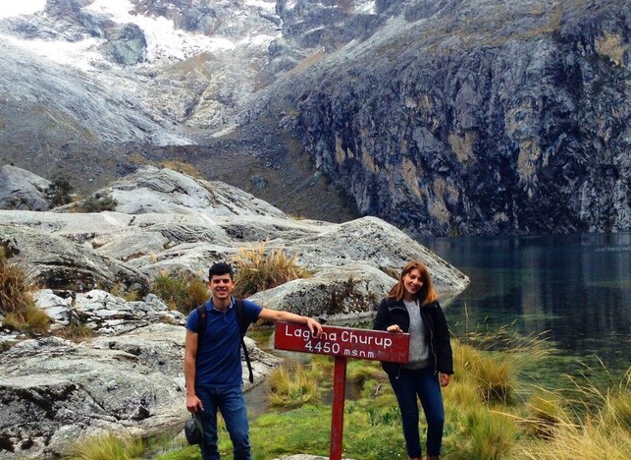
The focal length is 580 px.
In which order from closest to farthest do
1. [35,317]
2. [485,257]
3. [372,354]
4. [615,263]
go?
[372,354] → [35,317] → [615,263] → [485,257]

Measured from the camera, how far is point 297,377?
417 inches

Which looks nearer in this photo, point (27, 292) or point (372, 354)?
point (372, 354)

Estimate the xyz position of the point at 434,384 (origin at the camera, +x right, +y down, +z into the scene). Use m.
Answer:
(1.17, 1.52, 5.71)

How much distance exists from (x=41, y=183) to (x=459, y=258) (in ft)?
116

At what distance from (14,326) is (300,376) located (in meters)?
5.30

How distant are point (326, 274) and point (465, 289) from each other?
376 inches

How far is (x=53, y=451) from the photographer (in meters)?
7.05

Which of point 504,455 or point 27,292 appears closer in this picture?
point 504,455

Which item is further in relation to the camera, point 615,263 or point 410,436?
point 615,263

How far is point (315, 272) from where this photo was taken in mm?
22287

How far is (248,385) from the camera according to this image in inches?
429

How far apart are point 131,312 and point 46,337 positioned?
2992 mm

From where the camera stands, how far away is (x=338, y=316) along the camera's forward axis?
18.8m

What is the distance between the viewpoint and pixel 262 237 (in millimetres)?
28423

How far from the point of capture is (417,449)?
555 cm

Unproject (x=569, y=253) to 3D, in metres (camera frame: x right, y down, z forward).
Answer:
(22.54, 2.06, 51.71)

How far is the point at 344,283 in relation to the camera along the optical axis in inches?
788

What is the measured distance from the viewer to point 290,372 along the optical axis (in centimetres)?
1189

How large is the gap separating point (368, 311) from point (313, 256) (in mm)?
5960

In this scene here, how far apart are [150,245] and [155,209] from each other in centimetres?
899

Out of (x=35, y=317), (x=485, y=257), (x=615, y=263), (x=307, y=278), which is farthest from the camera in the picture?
(x=485, y=257)

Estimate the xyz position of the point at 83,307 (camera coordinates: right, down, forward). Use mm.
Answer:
(-4996, 1665, 12501)
